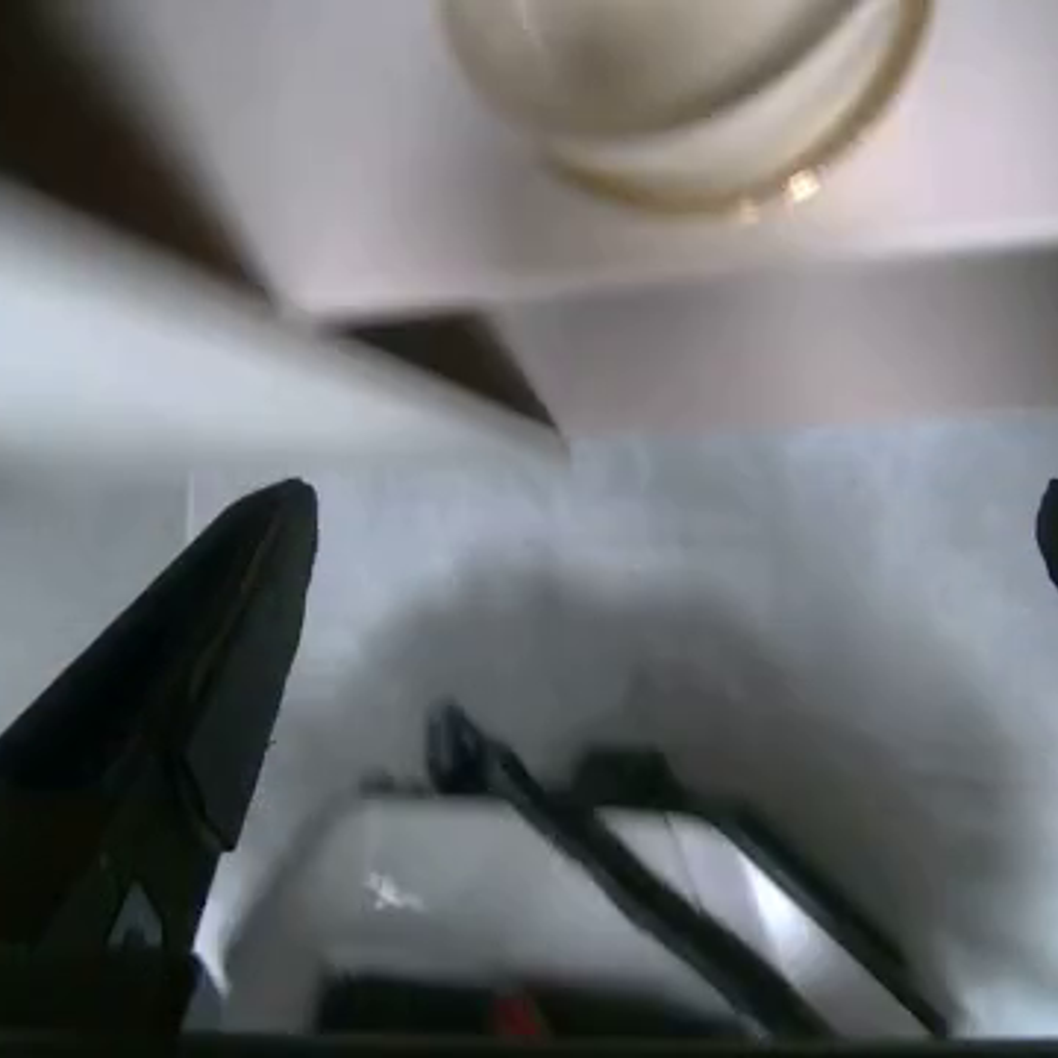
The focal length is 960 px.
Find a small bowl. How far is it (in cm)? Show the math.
Position in the image: (692, 101)
Endpoints: (495, 107), (883, 107)
Apparent span = 883 - 495 = 388 px
Real span ≈ 12.8 cm
Depth = focal length · real span / apparent span = 960 · 12.8 / 388 = 31.7 cm
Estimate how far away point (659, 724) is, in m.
0.739
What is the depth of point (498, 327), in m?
0.625
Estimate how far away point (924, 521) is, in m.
0.645
